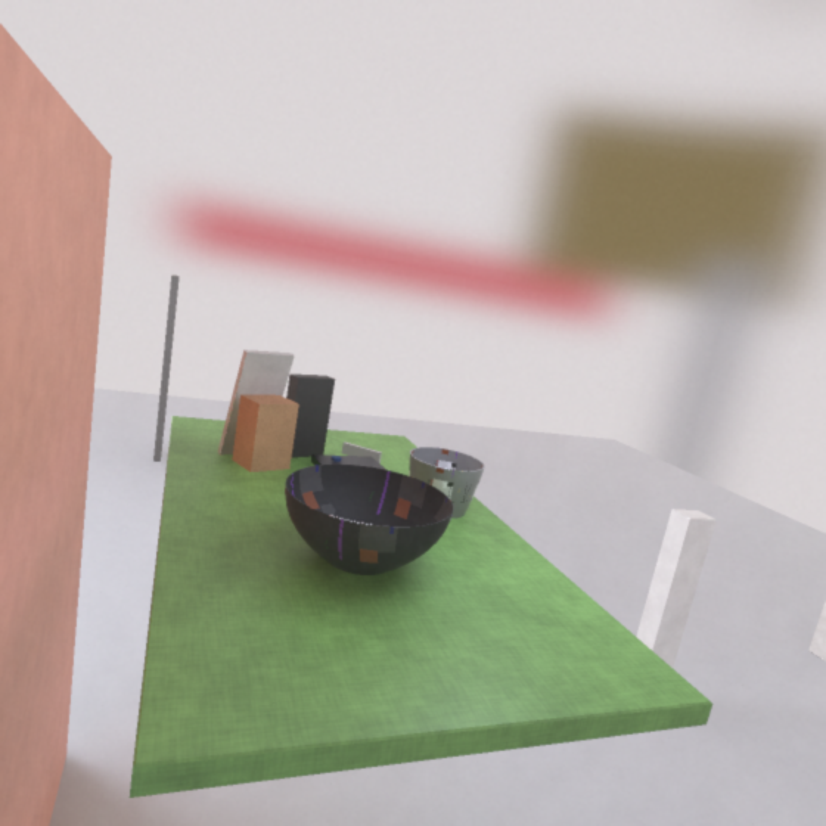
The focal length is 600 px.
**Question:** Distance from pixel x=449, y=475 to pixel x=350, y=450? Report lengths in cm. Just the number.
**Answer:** 35.9

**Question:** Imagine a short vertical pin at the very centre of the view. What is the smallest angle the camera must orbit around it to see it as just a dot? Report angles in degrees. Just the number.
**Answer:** 79

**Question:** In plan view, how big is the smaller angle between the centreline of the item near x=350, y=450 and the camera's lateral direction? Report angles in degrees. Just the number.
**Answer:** 22

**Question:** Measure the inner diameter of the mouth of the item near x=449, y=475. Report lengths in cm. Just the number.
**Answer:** 13.0

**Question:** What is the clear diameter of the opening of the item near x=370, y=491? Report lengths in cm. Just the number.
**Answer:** 22.6

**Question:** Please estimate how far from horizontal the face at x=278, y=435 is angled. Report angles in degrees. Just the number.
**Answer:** 90

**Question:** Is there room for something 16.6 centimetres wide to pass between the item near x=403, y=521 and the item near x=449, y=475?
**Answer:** Nope.

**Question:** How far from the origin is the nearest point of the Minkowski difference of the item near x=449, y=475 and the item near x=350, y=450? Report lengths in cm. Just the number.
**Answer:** 17.8

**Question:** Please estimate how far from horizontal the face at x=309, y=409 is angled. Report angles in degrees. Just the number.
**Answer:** 90

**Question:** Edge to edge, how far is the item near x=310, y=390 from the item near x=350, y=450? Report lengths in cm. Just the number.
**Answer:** 5.4

